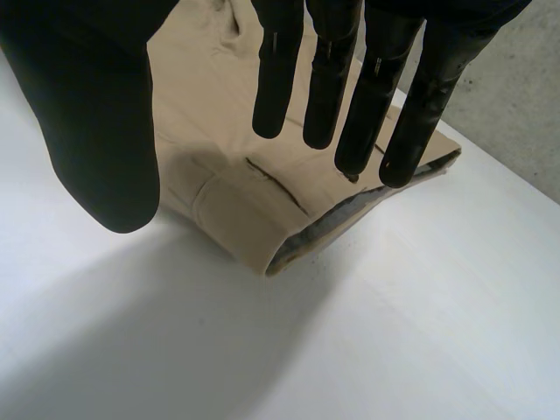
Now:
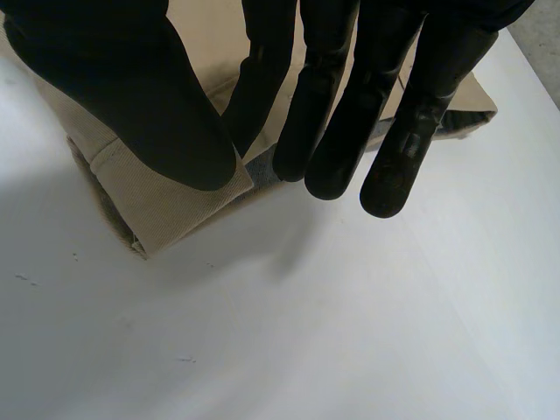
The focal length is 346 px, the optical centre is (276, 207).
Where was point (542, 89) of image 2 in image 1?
[466, 140]
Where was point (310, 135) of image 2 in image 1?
moved
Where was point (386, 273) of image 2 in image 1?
[417, 398]
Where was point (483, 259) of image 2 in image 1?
[503, 331]
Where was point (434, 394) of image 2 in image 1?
out of view
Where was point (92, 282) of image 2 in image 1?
out of view
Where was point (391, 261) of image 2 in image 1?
[416, 379]
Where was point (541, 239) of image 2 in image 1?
[541, 283]
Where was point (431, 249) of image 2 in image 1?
[450, 344]
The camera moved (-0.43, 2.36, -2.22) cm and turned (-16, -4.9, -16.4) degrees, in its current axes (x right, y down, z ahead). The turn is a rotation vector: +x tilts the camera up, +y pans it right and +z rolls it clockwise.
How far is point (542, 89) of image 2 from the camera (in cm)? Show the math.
Match in image 1: (466, 140)
Lens distortion: small
Without the rotation = (466, 140) rotated by (16, 4.9, 16.4) degrees = (551, 97)
Shift in x = 551 - 542 = 9 px, too small to triangulate
Estimated depth: about 56.4 cm
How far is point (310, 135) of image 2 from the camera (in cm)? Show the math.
Match in image 1: it moved, so can't triangulate
Estimated depth: about 14.0 cm
